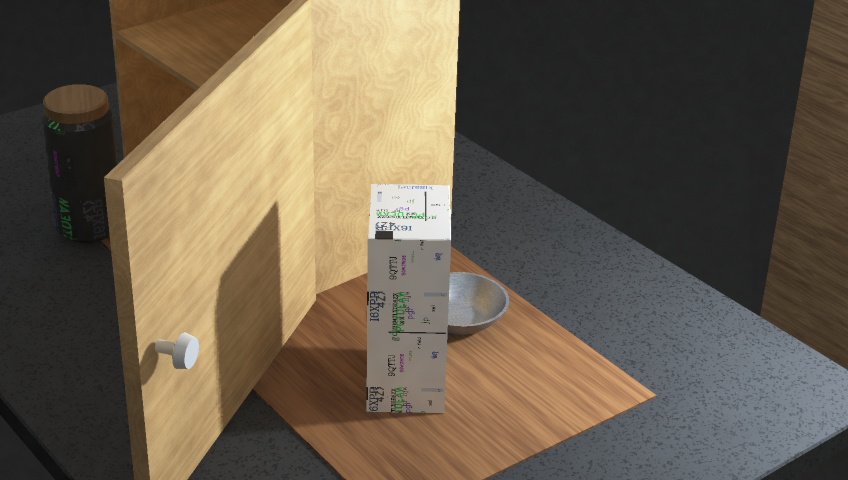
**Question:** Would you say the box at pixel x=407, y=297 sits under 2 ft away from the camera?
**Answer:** Nope

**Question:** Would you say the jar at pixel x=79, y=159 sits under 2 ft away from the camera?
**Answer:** Nope

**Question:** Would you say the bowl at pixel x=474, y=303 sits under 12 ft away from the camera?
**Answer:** Yep

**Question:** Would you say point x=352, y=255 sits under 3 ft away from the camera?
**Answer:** Nope

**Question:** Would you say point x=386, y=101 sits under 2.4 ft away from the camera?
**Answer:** Nope

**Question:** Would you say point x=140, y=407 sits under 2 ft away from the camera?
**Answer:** Nope

